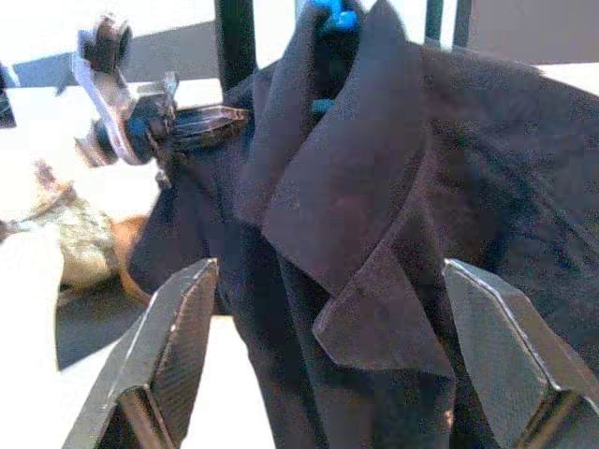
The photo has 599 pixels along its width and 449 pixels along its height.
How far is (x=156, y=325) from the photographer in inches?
3.07

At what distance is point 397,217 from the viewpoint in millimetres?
155

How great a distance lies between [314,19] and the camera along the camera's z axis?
7.10 inches

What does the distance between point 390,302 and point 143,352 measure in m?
0.110

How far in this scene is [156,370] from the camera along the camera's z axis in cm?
7.0

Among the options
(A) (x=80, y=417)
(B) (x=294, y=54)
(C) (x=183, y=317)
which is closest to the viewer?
(A) (x=80, y=417)

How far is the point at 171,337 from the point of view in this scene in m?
0.075

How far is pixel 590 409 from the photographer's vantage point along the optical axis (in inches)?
2.51

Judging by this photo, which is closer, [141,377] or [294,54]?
[141,377]

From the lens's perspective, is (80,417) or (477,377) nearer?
(80,417)

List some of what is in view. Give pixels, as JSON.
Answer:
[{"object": "collar", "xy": [346, 215]}]

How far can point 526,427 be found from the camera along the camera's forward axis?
0.232 ft

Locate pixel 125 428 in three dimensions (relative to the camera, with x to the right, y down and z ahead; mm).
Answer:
(-29, 36, 64)

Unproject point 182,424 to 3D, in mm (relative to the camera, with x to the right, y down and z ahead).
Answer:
(-22, 40, 72)

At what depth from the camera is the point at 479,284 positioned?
0.295 ft

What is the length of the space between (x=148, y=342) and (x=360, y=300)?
10.2cm

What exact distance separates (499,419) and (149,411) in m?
0.069
